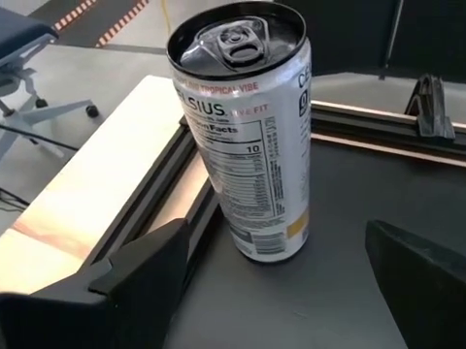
| finger alignment to the lone silver can @ [248, 126] (cm; positive means right and up) | -1.1, +3.3 |
| axial distance tip to the lone silver can @ [248, 126] (cm) | 2.2 |
